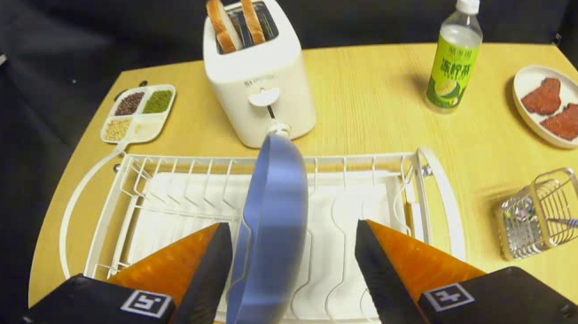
How far into the scene is the white dish rack at <179, 193>, counting from the camera (metres)? Answer: 0.390
Given 1 m, is the spot at pixel <462, 103> nearer the camera than that? (yes/no) Answer: Yes.
Need depth of the spot at pixel <170, 256> from the camera. (in metres) Answer: 0.113
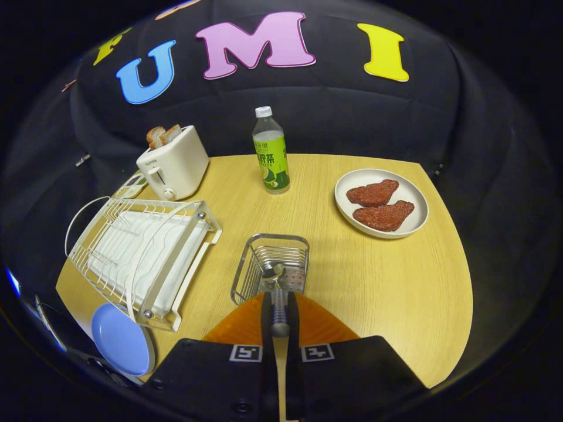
How far into the scene is the spot at pixel <319, 111>, counting from the camera (metres)? Answer: 0.530
Given 0.2 m, is the white plate at <418, 205> nearer the camera than that? (yes/no) Answer: No.
Need depth of the white toaster at <175, 160> from the camera. (in metres) Answer: 0.393
